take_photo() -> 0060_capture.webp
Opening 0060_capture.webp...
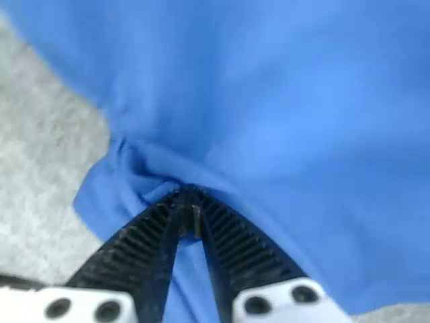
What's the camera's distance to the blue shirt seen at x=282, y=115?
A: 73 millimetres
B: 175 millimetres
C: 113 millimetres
C
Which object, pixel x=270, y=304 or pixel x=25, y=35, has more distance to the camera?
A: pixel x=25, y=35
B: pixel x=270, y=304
A
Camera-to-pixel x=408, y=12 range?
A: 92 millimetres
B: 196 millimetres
A
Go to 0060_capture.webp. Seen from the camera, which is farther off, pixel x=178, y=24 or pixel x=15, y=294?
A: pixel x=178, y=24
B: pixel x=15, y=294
B
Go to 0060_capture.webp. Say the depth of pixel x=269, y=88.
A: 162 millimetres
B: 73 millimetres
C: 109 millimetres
C
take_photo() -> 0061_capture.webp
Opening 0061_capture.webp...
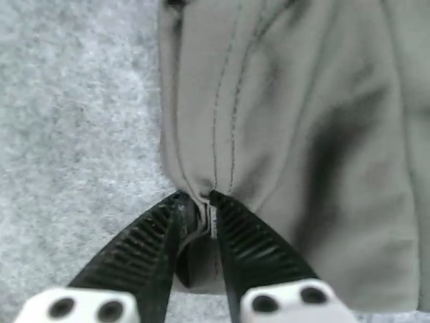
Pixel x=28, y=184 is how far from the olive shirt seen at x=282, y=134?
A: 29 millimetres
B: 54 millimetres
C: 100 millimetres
C
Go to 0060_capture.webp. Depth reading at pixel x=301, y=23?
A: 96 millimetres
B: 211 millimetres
A
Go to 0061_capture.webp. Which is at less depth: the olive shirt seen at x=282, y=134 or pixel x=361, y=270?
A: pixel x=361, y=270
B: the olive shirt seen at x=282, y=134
B
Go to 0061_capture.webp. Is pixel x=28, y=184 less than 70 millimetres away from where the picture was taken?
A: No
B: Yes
A
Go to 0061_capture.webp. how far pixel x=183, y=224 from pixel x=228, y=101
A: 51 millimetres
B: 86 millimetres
A
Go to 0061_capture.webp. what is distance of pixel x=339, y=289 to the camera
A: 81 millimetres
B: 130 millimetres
B
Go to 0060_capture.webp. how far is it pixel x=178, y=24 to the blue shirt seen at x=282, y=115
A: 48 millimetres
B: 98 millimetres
A
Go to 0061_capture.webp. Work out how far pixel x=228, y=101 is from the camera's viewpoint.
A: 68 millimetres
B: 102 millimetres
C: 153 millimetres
B
